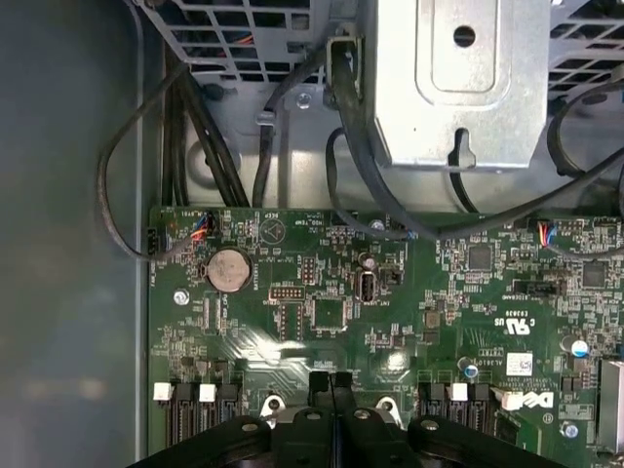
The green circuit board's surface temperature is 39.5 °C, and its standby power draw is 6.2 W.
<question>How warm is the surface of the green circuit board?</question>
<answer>The surface of the green circuit board is at 39.5 °C.</answer>
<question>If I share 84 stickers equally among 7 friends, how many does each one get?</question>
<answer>12 stickers each</answer>
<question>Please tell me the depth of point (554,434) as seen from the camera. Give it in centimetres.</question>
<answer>Roughly 19.3 centimeters.</answer>
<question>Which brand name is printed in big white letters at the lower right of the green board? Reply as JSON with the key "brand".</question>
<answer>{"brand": "DELL"}</answer>
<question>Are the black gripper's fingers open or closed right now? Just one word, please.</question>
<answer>Closed</answer>
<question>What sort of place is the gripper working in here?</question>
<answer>Inside an open computer case</answer>
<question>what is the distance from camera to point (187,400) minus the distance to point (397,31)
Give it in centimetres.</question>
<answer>Roughly 6.8 centimeters.</answer>
